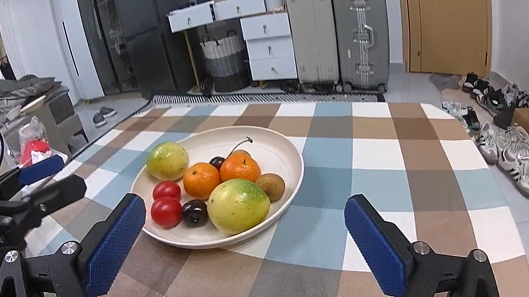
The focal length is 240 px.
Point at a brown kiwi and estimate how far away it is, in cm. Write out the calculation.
Pixel: (271, 186)
Endpoints: (263, 174), (282, 196)
Size in pixels = √((282 − 263)² + (196 − 174)²) = 29 px
Physical size ≈ 2.8 cm
Distance = focal length × physical size / size in pixels = 240 × 2.8 / 29 = 23.2 cm
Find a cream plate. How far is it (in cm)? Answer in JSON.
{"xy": [275, 141], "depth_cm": 30.4}
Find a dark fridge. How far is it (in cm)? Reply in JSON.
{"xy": [147, 23], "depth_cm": 191.1}
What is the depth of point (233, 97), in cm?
187.1
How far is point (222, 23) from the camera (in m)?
2.150
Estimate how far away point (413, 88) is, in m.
1.445
